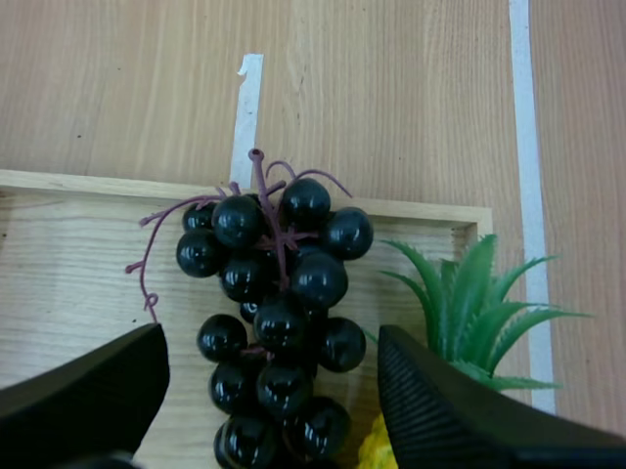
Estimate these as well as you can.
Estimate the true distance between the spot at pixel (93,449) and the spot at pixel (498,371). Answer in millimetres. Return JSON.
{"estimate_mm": 185}

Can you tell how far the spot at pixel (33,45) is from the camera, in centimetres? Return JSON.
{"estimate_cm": 22.5}

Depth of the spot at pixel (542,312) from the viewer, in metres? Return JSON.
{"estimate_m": 0.149}

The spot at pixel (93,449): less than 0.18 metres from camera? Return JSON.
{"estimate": true}

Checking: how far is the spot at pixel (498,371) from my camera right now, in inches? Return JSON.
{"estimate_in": 7.7}

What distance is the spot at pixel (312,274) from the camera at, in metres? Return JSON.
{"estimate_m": 0.134}

